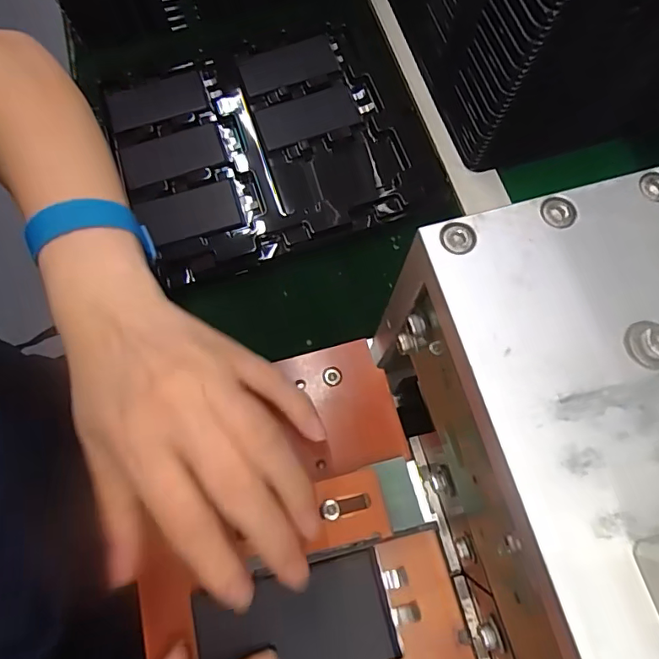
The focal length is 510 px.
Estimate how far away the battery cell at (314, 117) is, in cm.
43.5
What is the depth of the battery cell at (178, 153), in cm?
42.3
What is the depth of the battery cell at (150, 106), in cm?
44.4
